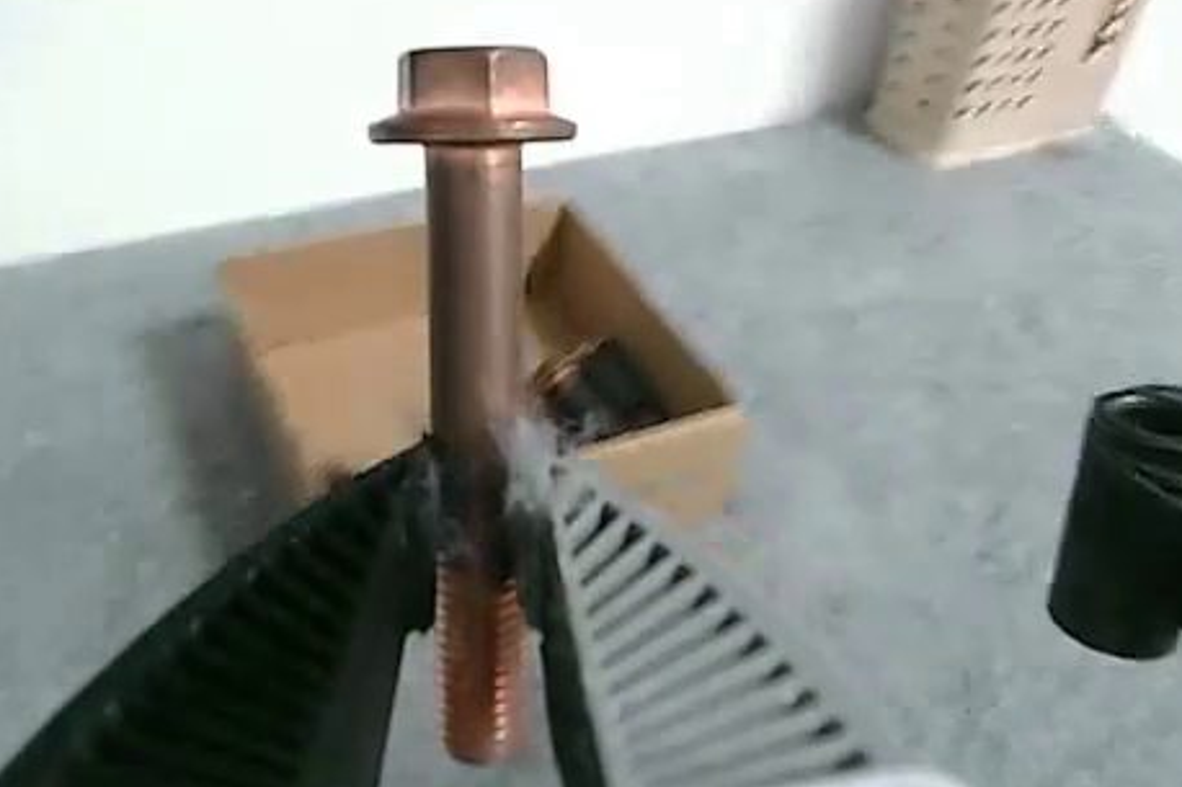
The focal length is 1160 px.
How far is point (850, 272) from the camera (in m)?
0.575
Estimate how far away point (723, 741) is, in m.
0.083
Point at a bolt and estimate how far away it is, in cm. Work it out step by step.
Position in the image: (473, 298)
Edges: (472, 47), (472, 762)
Apparent size = 762 - 47 = 715 px
Actual size ≈ 8.0 cm
Depth = focal length · actual size / apparent size = 1160 · 8.0 / 715 = 13.0 cm
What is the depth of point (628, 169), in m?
0.638
